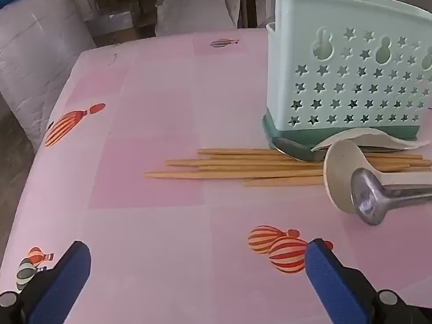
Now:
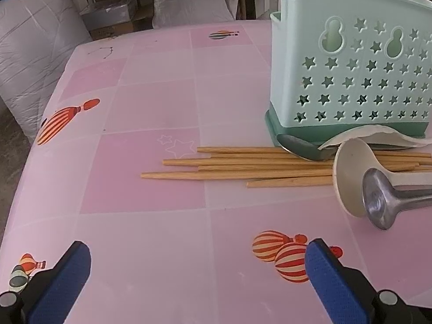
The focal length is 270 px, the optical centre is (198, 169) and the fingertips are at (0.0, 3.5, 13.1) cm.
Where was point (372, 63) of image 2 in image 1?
[362, 70]
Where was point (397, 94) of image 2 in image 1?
[387, 99]
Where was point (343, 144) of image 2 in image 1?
[333, 146]
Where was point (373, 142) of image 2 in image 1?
[363, 144]
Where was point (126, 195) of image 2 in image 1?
[130, 193]
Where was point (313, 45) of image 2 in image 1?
[305, 54]
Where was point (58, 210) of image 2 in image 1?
[64, 208]
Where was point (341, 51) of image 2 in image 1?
[331, 59]
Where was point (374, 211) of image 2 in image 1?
[365, 209]
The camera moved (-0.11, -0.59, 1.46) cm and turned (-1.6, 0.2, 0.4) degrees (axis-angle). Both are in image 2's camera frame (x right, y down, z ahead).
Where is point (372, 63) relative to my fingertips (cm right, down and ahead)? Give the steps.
Match in image 1: (362, 70)
Lens distortion: too large to triangulate
Depth by eye ≈ 16.4 cm
Right of the camera ≈ 13.4 cm
Down from the camera ≈ -8.1 cm
Offset = (right, down, depth) − fingertips = (13.4, -8.1, 16.4) − (0.0, 3.5, 13.1) = (13.4, -11.6, 3.3) cm
Would closing now pinch that exact spot? no
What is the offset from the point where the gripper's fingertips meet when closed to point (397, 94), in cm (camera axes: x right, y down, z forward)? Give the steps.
Match in image 1: (387, 99)
Lens distortion: too large to triangulate
Depth by eye ≈ 18.3 cm
Right of the camera ≈ 17.5 cm
Down from the camera ≈ -6.5 cm
Offset = (right, down, depth) − fingertips = (17.5, -6.5, 18.3) − (0.0, 3.5, 13.1) = (17.5, -10.0, 5.2) cm
Would closing now pinch that exact spot? no
